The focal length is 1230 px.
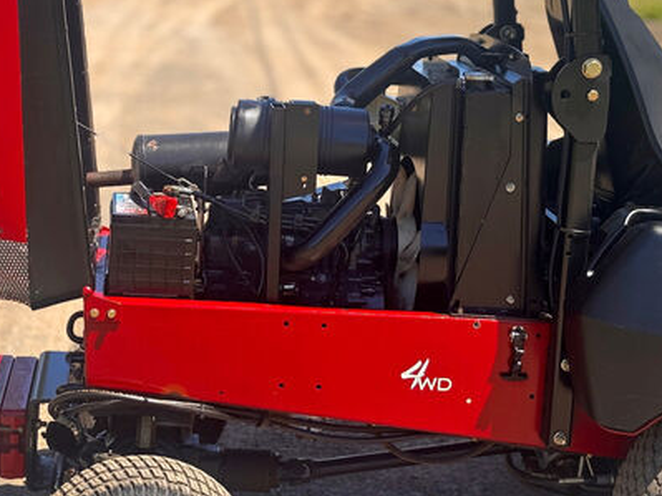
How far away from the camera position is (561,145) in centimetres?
395

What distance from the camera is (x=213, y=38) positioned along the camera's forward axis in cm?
1803

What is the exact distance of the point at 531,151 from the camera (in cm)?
356

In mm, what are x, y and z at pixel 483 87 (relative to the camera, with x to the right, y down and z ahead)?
(437, -461, 3533)

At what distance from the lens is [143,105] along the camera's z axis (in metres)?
12.6

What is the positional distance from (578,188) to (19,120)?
5.27 feet

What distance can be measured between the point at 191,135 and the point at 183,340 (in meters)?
0.76

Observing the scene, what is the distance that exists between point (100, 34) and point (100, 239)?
14.5m

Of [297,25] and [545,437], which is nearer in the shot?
[545,437]

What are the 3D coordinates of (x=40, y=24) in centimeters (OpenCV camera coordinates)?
(-82, -63, 345)

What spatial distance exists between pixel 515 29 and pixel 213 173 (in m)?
1.29

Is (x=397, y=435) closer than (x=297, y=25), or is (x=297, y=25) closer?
(x=397, y=435)

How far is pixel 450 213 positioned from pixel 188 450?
119 centimetres

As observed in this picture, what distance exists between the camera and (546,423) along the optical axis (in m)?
3.70

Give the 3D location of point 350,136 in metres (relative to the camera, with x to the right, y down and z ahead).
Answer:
(0.06, -0.32, 3.58)

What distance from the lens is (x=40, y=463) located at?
4.08 m

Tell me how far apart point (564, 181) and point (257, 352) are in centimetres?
101

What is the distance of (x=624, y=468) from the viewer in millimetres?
3714

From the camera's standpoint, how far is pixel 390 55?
4052 millimetres

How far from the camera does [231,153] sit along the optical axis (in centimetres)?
352

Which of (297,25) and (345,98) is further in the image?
(297,25)
